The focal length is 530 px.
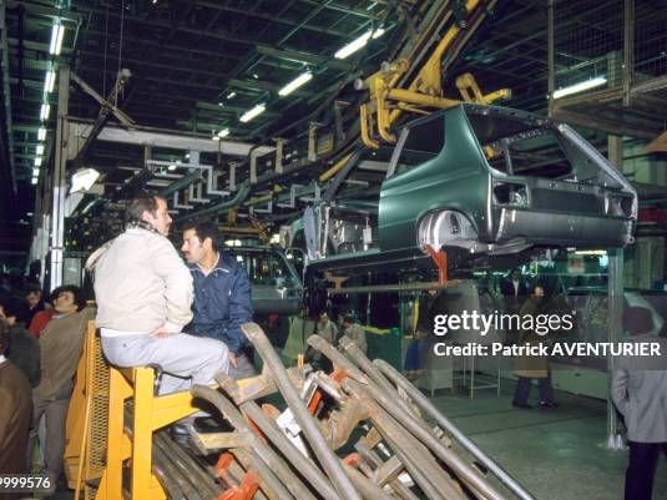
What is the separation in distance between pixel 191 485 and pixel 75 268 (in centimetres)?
641

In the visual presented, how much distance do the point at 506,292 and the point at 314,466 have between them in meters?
10.5

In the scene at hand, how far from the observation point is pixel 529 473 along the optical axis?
18.0ft

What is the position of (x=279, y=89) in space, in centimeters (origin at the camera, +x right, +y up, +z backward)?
(-129, 387, -1293)

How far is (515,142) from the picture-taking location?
561 centimetres

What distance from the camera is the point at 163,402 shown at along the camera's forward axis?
2.73 meters

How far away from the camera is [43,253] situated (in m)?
8.71

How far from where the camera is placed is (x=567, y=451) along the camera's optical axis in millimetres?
6162

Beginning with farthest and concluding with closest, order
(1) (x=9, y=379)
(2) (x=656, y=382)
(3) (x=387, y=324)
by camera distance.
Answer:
1. (3) (x=387, y=324)
2. (2) (x=656, y=382)
3. (1) (x=9, y=379)

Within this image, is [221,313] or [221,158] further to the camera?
[221,158]

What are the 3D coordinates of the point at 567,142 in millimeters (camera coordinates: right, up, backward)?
(2246, 1027, -5056)

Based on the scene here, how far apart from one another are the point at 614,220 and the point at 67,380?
5.26 meters

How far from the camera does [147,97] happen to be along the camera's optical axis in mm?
14161

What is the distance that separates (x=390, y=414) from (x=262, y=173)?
613 centimetres

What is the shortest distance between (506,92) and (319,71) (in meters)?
6.99

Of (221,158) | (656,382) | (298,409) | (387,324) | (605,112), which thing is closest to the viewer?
(298,409)

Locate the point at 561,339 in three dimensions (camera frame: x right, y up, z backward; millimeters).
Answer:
(4429, -1742, -10247)

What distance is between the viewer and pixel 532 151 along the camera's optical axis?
27.2 ft

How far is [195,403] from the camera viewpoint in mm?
2766

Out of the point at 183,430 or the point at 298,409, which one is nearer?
the point at 298,409

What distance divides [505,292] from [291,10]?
736cm

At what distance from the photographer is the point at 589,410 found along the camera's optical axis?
8106 millimetres

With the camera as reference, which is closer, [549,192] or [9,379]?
[9,379]
